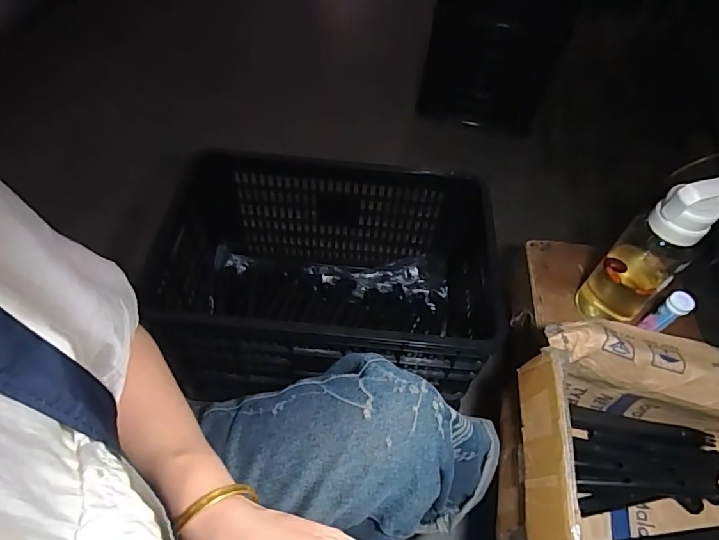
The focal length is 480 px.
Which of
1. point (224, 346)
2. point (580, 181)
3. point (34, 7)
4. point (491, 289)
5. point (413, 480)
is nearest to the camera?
point (413, 480)

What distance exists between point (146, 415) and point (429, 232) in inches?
29.42

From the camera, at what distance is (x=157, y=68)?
1.71 metres

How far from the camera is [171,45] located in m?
1.67

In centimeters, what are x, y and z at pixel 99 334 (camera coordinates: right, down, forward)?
(-13.9, 3.4, 25.8)

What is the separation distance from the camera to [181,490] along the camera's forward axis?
305 millimetres

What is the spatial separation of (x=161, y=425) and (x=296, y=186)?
0.63 m

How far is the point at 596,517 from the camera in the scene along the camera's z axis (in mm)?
627

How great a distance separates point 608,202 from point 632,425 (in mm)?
1029

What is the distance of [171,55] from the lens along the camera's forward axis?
1688mm

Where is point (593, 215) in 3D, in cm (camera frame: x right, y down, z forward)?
(74.3, -17.2, 153.5)

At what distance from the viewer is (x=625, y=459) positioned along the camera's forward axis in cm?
64.4

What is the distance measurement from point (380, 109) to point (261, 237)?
0.75m

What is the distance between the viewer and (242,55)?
5.644ft

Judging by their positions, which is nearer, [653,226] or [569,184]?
[653,226]

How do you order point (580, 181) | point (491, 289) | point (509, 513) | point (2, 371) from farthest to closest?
point (580, 181) → point (491, 289) → point (509, 513) → point (2, 371)

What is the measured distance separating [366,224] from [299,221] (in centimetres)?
14.1

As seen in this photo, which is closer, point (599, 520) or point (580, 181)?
point (599, 520)

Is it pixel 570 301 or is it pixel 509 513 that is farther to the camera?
pixel 570 301

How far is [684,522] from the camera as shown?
2.030 ft

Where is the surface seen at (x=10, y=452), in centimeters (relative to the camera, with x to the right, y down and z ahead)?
(-14.9, 7.8, 20.6)

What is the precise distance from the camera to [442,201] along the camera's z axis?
0.92 metres

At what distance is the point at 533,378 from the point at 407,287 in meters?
0.48
